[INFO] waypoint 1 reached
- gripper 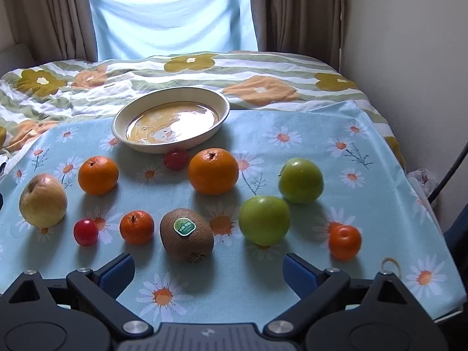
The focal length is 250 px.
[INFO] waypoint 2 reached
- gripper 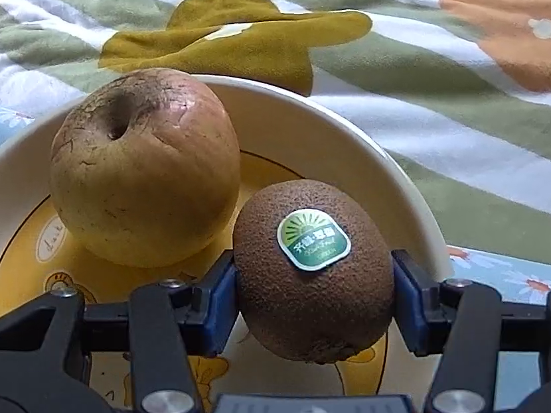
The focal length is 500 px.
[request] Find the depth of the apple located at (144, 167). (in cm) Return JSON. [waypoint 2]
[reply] {"answer_cm": 14.8}
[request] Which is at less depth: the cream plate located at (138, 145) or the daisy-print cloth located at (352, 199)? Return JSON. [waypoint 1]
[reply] {"answer": "daisy-print cloth"}
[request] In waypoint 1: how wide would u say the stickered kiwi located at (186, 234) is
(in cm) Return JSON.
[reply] {"answer_cm": 5.0}
